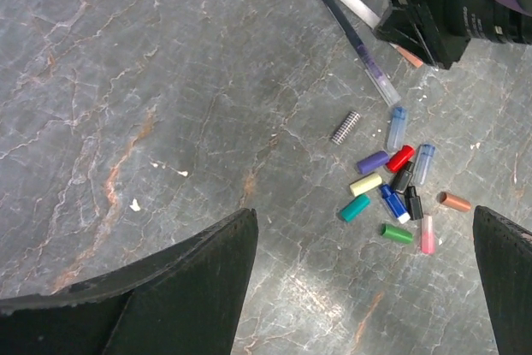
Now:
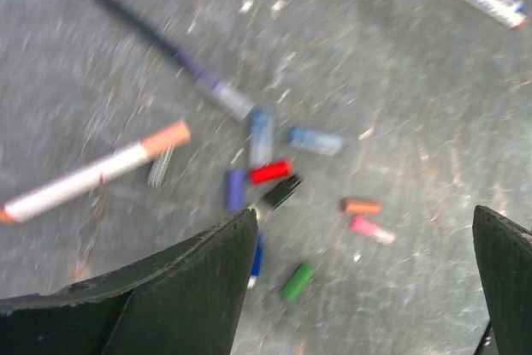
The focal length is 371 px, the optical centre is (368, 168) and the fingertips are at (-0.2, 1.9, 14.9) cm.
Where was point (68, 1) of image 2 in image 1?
out of view
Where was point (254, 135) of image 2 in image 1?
[394, 120]
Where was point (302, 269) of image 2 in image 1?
[399, 234]
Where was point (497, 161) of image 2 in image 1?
out of view
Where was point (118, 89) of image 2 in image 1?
[313, 60]
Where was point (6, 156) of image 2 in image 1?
[232, 85]
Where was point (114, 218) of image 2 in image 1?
[282, 150]
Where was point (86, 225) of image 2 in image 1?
[264, 149]
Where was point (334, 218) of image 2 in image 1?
[433, 204]
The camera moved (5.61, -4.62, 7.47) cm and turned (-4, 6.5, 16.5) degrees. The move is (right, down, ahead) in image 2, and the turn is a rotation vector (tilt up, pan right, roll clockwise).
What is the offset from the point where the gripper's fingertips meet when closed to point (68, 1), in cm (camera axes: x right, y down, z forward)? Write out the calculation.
Same point in image 1: out of view, so can't triangulate
Estimated depth ≈ 25.1 cm
Right of the camera ≈ -20.5 cm
Down from the camera ≈ -11.5 cm
Offset = (right, down, depth) - fingertips = (-20.5, -11.5, 25.1) - (-0.2, 1.9, 14.9) = (-20.3, -13.4, 10.2) cm
Would closing now pinch that exact spot? no
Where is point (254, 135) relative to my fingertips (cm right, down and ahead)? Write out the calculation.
Same point in image 1: (394, 120)
Lens distortion: small
With the camera's turn undone = (394, 120) rotated by (4, -6.5, -16.5) degrees = (334, 94)
Shift in x = 334 - 254 = 80 px
Pixels from centre = 334 - 368 = -34 px
Depth = (focal length · move right - pixels from centre · move ahead) / shift = (371 · 5.61 - (-34) · 7.47) / 80 = (2081.31 - (-253.98)) / 80 = 2335.29 / 80 = 29.2 cm
Right of the camera = (x - centre x) · depth / focal length = (254 - 368) · 29.2 / 371 = -9.0 cm
Down from the camera = (y - centre y) · depth / focal length = (135 - 168) · 29.2 / 371 = -2.6 cm
Offset = (right, down, depth) - fingertips = (-9.0, -2.6, 29.2) - (-0.2, 1.9, 14.9) = (-8.8, -4.5, 14.3) cm
Would closing now pinch that exact spot? no
